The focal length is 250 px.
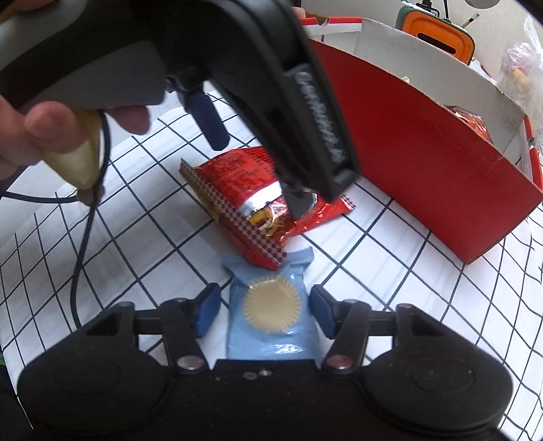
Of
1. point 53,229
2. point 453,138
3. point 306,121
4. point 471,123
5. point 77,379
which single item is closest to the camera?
point 77,379

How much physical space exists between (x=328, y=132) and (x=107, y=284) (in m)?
0.18

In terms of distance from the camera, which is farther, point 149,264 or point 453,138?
point 149,264

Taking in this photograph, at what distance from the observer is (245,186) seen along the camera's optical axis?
6.52 inches

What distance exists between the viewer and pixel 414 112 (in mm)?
134

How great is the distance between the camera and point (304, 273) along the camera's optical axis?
0.17m

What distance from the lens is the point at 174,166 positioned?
0.22 meters

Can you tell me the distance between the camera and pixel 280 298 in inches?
5.10

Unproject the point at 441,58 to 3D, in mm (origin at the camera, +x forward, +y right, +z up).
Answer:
(214, 231, 229)

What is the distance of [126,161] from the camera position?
0.23 meters

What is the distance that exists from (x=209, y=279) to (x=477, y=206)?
20.1 cm

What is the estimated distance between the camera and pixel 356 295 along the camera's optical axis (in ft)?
0.54

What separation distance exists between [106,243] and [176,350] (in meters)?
0.16

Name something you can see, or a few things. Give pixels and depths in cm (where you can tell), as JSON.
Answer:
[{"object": "round biscuit", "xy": [271, 311], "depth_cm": 12.7}, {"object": "black cable", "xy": [85, 237]}, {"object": "orange container", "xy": [434, 30]}]

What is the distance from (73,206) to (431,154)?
12.41 inches

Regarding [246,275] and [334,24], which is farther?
[334,24]

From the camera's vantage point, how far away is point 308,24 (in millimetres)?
208

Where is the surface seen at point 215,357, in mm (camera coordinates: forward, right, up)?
(142, -32, -79)
